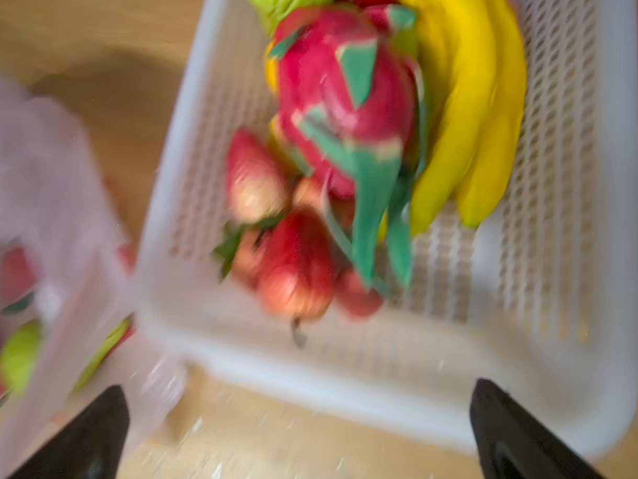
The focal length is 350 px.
After spinning the image a half circle, would the white perforated basket seen at 520,305 lie right or left of centre?

left

If the camera pans right, does the white perforated basket seen at 520,305 leave the frame later or earlier than whatever is at the centre right now?

later

